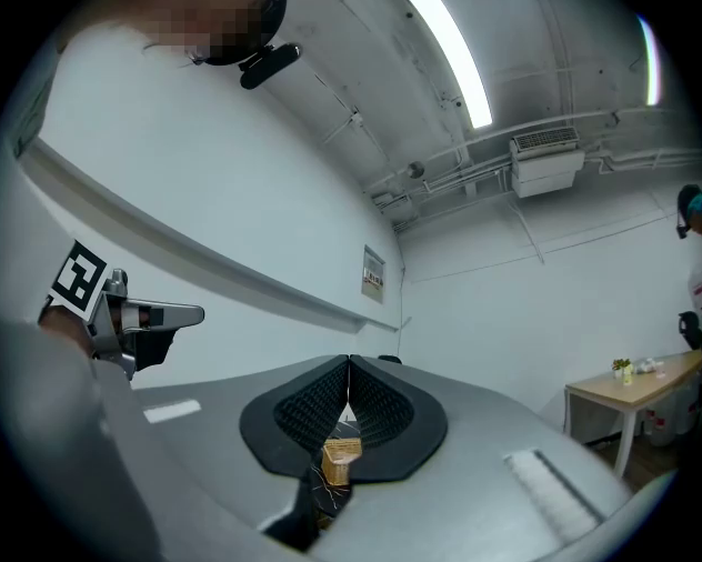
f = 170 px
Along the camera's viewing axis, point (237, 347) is 77.2 centimeters out.
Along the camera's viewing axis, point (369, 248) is 174.4 centimeters out.
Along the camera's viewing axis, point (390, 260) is 209.0 centimeters out.
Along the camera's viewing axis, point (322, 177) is 134.4 centimeters out.
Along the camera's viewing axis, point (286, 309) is 105.9 centimeters out.
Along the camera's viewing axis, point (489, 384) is 118.2 centimeters out.
